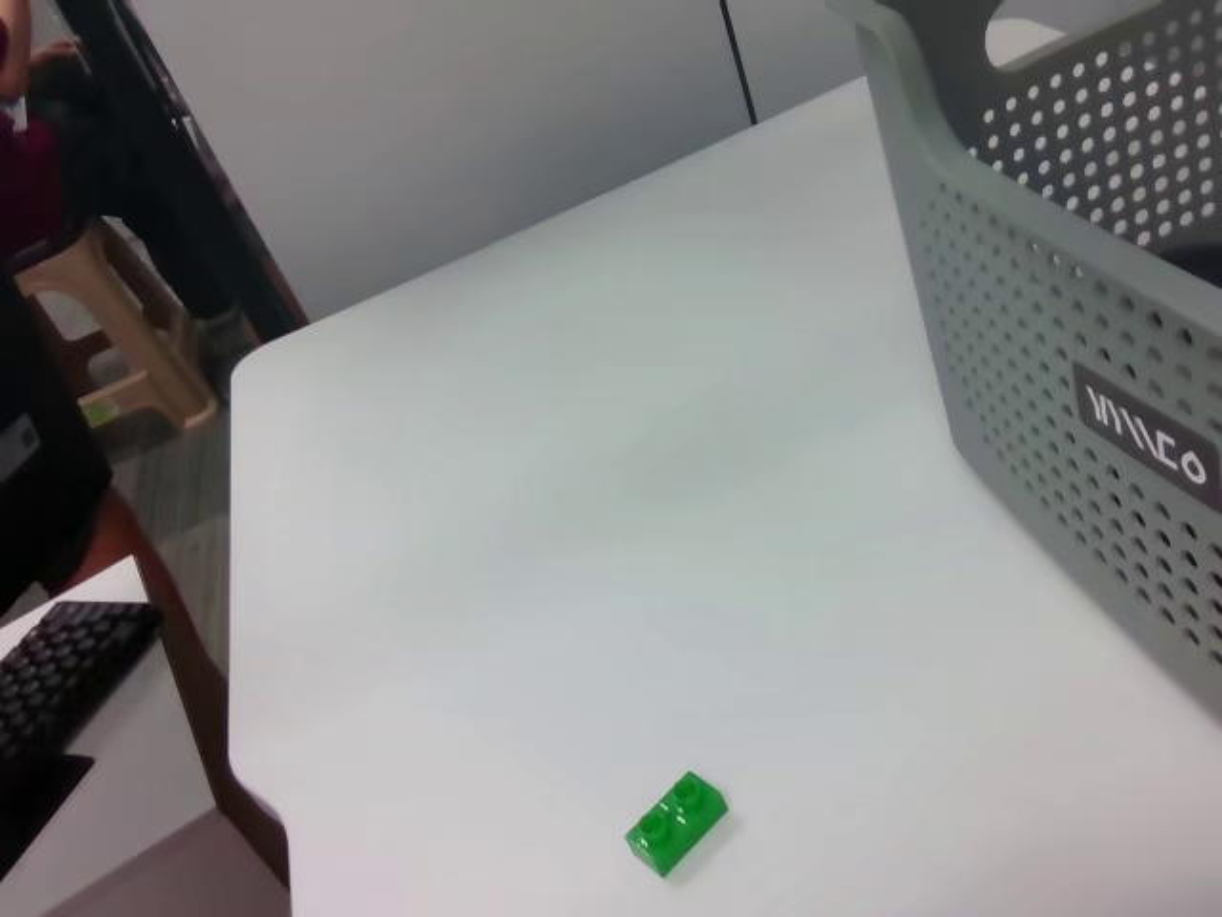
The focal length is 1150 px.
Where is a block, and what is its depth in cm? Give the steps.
Location: (678, 822)
Edge pixels: (641, 860), (712, 785)
Size in the image = sqrt((712 - 641)**2 + (860 - 785)**2) = 103 px
Physical size ~ 3.4 cm
Distance = focal length * physical size / size in the image = 1150 * 3.4 / 103 = 38.0 cm
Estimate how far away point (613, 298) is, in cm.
67.6
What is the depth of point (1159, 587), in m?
0.339
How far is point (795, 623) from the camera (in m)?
0.438
